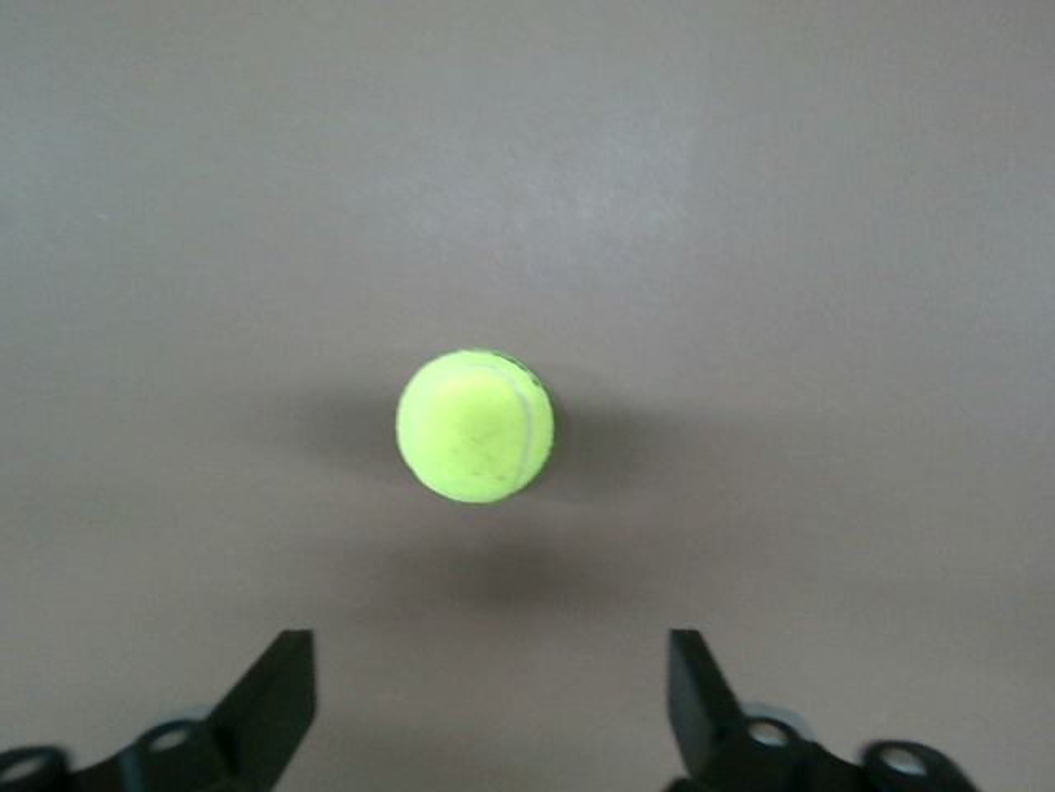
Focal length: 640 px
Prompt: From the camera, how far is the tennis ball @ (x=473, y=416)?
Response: 10.3 inches.

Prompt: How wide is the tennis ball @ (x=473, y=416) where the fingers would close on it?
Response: 2.7 inches.

